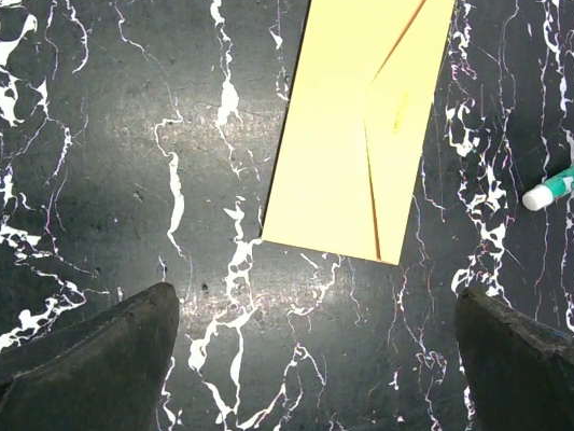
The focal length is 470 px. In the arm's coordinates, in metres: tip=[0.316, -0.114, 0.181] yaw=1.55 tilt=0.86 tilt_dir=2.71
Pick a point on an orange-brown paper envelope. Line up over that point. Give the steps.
Orange-brown paper envelope: pixel (379, 16)
Spot straight below the gripper: (207, 241)
Error right in the image ≈ 0.120 m
Error up in the image ≈ 0.155 m
Image right, in the arm's axes = (cos(yaw), sin(yaw)) = (cos(1.55), sin(1.55)) = (0.021, 1.000)
Image up, in the arm's axes = (-sin(yaw), cos(yaw)) = (-1.000, 0.021)
Move = error right × image right + error up × image up = 0.120 × (0.021, 1.000) + 0.155 × (-1.000, 0.021) = (-0.152, 0.123) m
Target = tip + move = (0.316, -0.114) + (-0.152, 0.123) = (0.164, 0.009) m
Length of the move = √((-0.152)² + 0.123²) = 0.196 m
Already lined up (within 0.02 m)? 0.196 ≥ 0.02, so no
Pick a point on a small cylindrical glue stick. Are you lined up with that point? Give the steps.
Small cylindrical glue stick: pixel (557, 186)
Spot straight below the gripper: (207, 241)
Error right in the image ≈ 0.291 m
Error up in the image ≈ 0.037 m
Image right, in the arm's axes = (cos(yaw), sin(yaw)) = (cos(1.55), sin(1.55)) = (0.021, 1.000)
Image up, in the arm's axes = (-sin(yaw), cos(yaw)) = (-1.000, 0.021)
Move = error right × image right + error up × image up = 0.291 × (0.021, 1.000) + 0.037 × (-1.000, 0.021) = (-0.031, 0.292) m
Target = tip + move = (0.316, -0.114) + (-0.031, 0.292) = (0.285, 0.178) m
Length of the move = √((-0.031)² + 0.292²) = 0.294 m
Lined up (within 0.02 m)? 0.294 ≥ 0.02, so no
